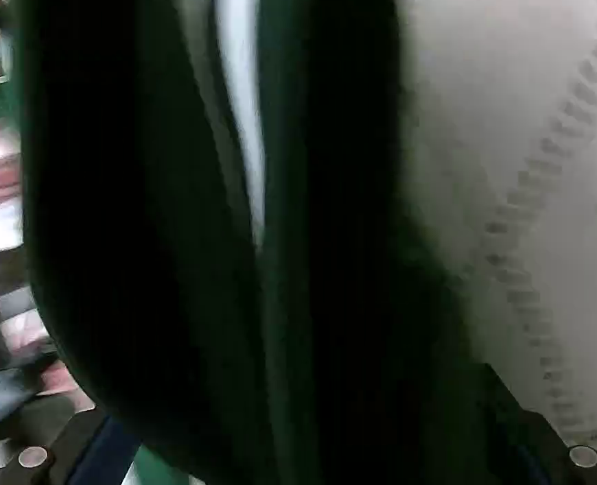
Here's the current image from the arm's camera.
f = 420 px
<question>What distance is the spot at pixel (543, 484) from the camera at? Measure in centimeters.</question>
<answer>6.6 cm</answer>
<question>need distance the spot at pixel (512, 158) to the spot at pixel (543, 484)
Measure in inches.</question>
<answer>3.2 in</answer>
